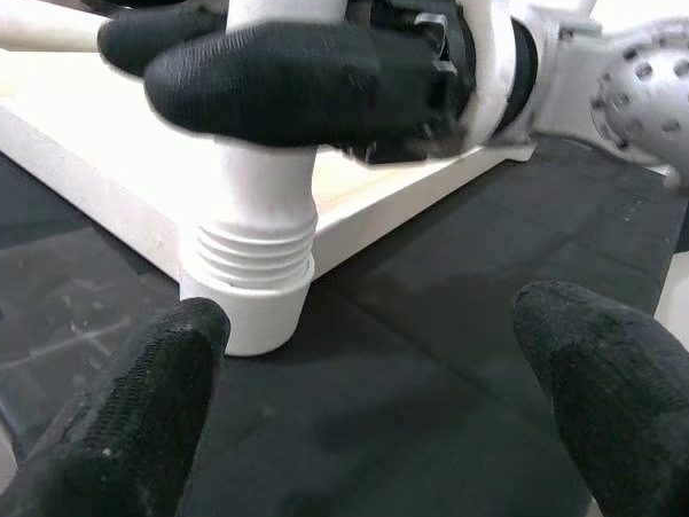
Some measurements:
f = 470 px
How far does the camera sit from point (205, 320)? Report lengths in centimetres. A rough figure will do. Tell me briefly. In camera coordinates, point (205, 320) has a depth of 9 cm.
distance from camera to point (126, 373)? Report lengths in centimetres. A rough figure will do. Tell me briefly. The depth of point (126, 373) is 7 cm.
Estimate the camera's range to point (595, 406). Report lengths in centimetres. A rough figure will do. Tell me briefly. The camera is separated from point (595, 406) by 7 cm.
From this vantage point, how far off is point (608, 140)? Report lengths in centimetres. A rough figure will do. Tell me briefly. Point (608, 140) appears at a camera distance of 20 cm.
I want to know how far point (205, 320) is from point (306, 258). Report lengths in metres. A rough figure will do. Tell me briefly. The estimated distance from point (306, 258) to point (205, 320) is 0.11 m.
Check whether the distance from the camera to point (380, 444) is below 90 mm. nope
